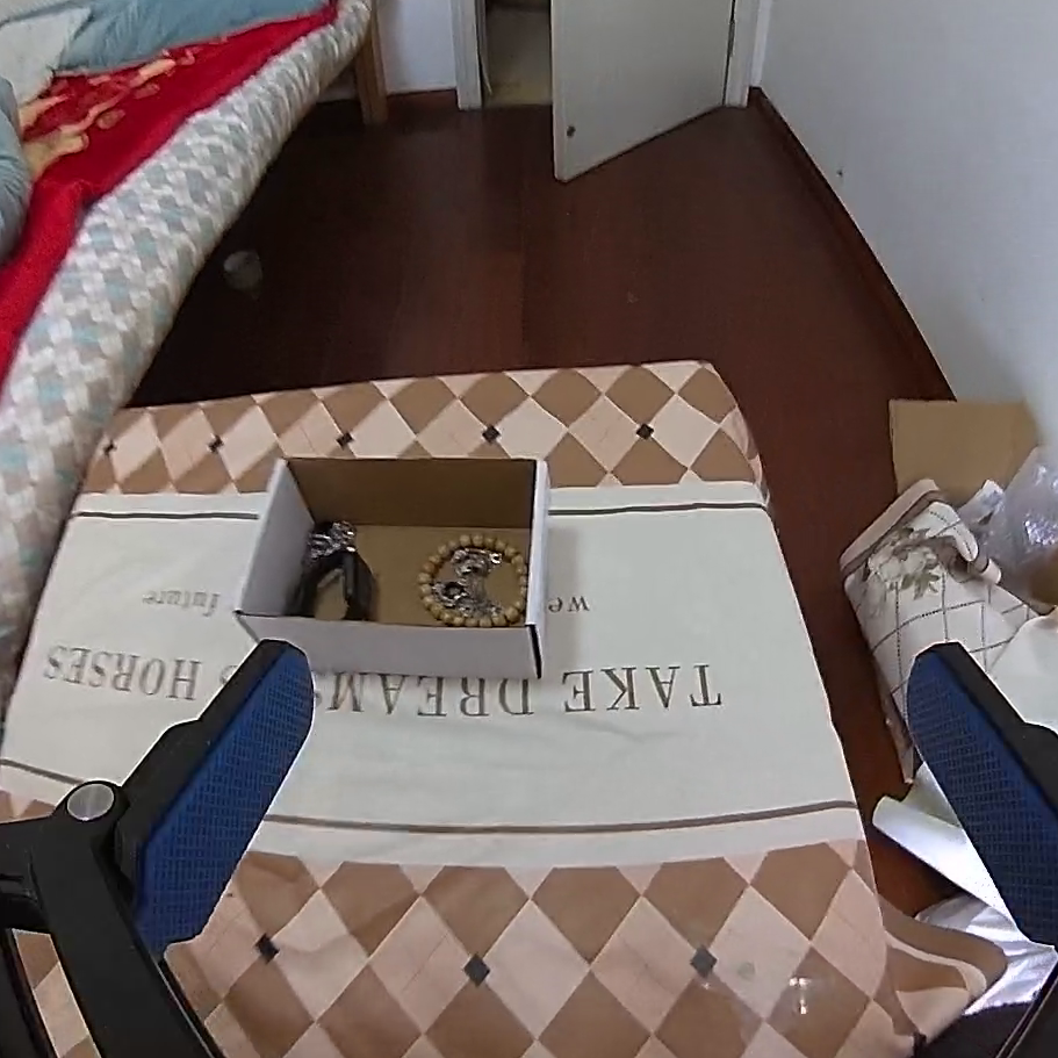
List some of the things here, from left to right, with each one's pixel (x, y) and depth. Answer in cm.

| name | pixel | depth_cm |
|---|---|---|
| black wristwatch | [331, 552] | 45.6 |
| white cardboard box | [401, 510] | 48.5 |
| beige bead bracelet | [461, 599] | 45.8 |
| white patterned cloth | [919, 578] | 74.9 |

